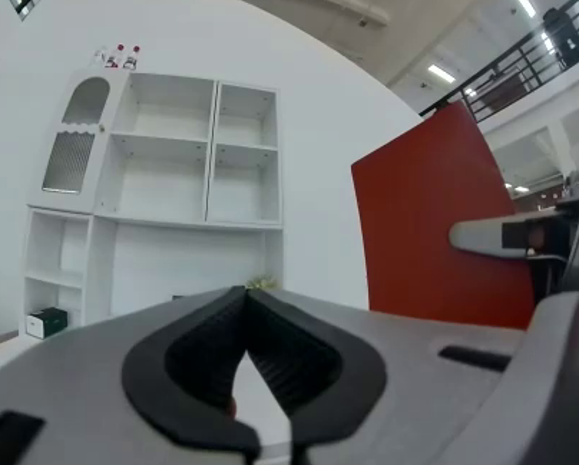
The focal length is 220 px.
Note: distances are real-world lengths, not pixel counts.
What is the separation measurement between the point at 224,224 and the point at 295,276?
1.662 feet

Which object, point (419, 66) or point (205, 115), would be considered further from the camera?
point (419, 66)

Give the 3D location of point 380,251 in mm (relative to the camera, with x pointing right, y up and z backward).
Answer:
(94, -22, -228)

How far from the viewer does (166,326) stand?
0.231 ft

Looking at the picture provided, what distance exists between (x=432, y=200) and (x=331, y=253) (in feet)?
3.32

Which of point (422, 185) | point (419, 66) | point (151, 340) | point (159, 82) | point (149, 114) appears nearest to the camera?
point (151, 340)

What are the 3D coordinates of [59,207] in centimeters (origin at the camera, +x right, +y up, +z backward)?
(-78.9, 4.4, -50.4)

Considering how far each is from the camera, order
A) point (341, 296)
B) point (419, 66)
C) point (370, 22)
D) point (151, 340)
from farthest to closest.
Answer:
point (419, 66), point (370, 22), point (341, 296), point (151, 340)

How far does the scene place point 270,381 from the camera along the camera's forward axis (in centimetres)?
10.5

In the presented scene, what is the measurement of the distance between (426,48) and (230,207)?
5445 mm

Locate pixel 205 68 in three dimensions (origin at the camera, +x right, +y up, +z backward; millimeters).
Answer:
(-485, 987, -1005)

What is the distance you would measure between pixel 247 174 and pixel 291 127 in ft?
1.40

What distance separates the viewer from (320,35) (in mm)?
4045

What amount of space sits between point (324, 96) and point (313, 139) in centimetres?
39.2

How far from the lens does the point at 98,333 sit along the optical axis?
2.23 inches

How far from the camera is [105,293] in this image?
70.7 cm

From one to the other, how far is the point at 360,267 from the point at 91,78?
1.67 m

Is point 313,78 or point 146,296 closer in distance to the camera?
point 146,296

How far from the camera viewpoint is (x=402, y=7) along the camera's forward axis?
3.20m

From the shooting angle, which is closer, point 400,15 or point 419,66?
point 400,15

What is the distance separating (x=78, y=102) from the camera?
1.700 ft

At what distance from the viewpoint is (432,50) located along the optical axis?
3.36 meters

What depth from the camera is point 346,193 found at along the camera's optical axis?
1278 millimetres
